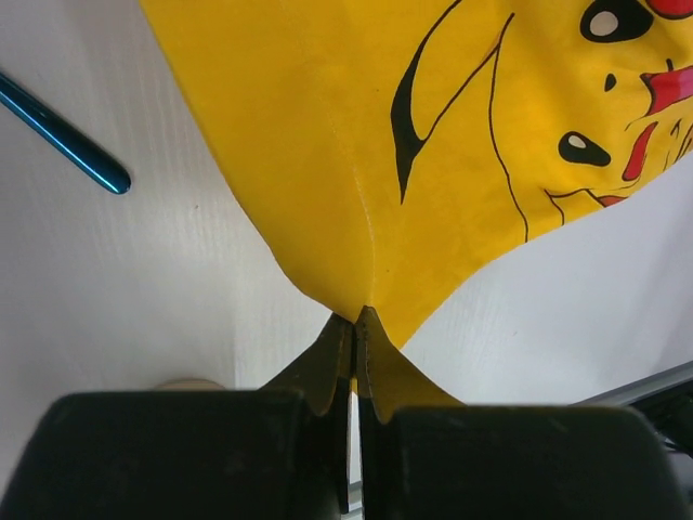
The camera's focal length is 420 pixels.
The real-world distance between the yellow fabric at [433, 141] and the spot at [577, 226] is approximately 14 centimeters.
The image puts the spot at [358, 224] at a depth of 20 centimeters.
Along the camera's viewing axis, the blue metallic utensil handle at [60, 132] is 15 centimeters out.
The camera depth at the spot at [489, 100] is 20 centimeters.
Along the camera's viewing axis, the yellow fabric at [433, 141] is 21 centimeters out.
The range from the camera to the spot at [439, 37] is 18 centimeters.
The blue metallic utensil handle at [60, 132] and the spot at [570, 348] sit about 39 centimeters from each other.
